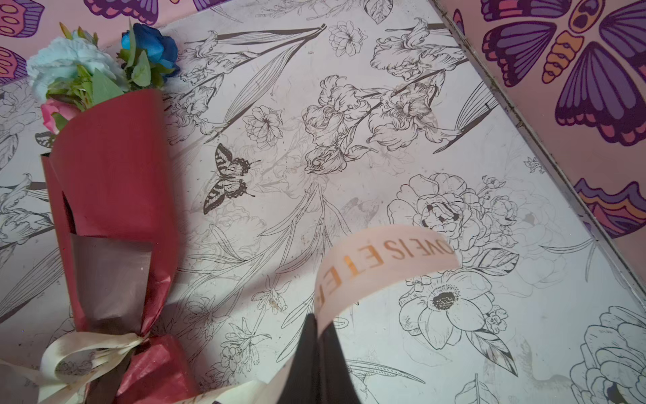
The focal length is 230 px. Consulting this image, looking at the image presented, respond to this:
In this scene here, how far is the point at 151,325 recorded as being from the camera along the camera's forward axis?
229mm

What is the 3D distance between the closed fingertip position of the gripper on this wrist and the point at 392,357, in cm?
18.1

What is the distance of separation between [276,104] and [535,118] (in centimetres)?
36.0

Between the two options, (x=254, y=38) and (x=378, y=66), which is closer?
(x=378, y=66)

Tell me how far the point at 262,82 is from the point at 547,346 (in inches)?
17.06

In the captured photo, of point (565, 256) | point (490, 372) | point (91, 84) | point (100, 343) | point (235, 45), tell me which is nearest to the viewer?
point (100, 343)

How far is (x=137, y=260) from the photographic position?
205 mm

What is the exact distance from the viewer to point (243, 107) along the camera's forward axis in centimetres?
32.4

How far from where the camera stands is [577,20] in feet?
0.795

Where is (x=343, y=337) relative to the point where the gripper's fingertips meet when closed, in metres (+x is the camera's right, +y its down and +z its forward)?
(0.028, 0.085, 0.140)

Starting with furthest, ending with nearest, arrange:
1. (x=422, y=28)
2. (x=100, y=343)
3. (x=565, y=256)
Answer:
(x=422, y=28) > (x=565, y=256) > (x=100, y=343)

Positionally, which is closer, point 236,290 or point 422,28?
point 236,290

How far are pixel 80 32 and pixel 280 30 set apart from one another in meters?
0.256

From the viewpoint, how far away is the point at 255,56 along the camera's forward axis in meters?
0.348

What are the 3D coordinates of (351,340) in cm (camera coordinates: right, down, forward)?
(3.5, 13.8, 23.3)

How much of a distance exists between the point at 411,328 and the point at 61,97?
0.496 m

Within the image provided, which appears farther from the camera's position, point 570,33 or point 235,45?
point 235,45

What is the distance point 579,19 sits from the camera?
240mm

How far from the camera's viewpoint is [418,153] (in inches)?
11.12

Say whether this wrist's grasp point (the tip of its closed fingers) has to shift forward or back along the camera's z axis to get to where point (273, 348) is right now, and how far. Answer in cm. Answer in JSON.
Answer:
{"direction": "forward", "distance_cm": 14.3}

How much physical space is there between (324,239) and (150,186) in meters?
0.195

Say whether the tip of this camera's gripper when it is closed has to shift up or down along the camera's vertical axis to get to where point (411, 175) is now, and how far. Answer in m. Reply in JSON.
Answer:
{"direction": "up", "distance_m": 0.074}

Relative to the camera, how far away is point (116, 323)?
0.207 meters

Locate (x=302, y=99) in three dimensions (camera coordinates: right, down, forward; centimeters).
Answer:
(-2.0, -12.8, 31.9)

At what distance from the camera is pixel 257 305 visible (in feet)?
0.821

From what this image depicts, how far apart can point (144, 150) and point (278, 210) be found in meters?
0.159

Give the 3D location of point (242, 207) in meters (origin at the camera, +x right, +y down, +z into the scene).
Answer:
(-0.093, 0.013, 0.283)
